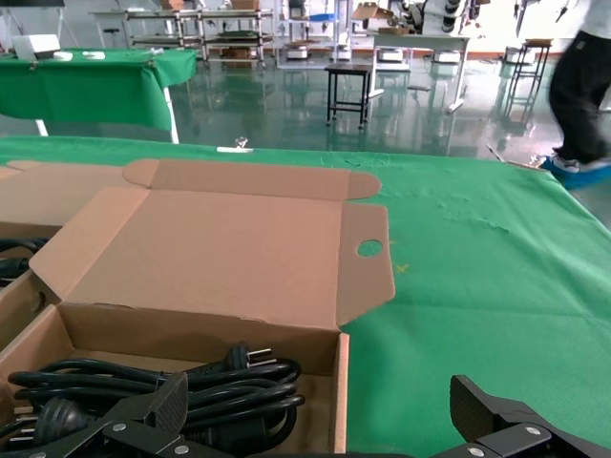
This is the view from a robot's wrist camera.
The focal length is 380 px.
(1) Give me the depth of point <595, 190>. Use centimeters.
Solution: Roughly 219.6 centimeters.
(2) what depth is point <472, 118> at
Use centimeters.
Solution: It's about 317.9 centimeters away.
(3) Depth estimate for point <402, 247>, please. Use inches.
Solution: Somewhere near 18.5 inches.
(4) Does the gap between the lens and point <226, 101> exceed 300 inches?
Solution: No
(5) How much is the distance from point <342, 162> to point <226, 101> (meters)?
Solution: 3.367 meters or so.
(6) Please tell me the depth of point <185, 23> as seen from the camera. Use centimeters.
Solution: Depth: 506.7 centimeters.
